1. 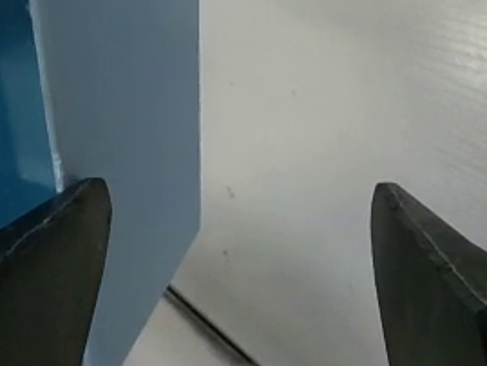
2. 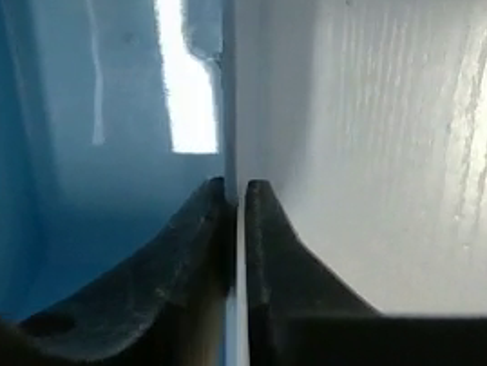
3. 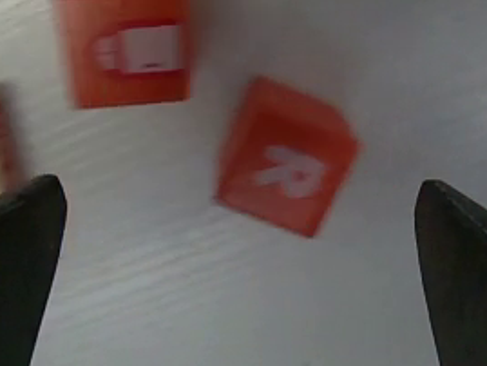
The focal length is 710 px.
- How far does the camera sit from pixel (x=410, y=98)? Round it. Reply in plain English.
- Pixel (x=410, y=98) sits about 8 inches away.
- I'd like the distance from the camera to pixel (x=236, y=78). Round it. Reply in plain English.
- Depth: 8 inches.
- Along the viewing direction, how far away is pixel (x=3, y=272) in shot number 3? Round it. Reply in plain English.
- Pixel (x=3, y=272) in shot number 3 sits about 5 inches away.
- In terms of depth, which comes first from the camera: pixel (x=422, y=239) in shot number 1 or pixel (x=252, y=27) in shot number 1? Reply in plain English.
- Pretty sure it's pixel (x=422, y=239) in shot number 1.
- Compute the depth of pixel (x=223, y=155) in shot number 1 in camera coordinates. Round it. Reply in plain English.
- About 19 inches.
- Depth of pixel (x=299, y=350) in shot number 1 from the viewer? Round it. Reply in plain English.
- Approximately 17 inches.
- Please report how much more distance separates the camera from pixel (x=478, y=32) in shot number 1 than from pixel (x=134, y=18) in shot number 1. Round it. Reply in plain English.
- 8 inches behind.
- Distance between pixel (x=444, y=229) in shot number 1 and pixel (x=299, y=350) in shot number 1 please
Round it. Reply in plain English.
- Best guess: 13 inches.
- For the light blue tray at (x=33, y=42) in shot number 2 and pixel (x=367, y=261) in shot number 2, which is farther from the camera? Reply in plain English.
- Pixel (x=367, y=261) in shot number 2 is the more distant one.
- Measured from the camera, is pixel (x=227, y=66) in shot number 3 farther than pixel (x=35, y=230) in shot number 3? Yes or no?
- Yes.
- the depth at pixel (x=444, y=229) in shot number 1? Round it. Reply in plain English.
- Looks like 4 inches.
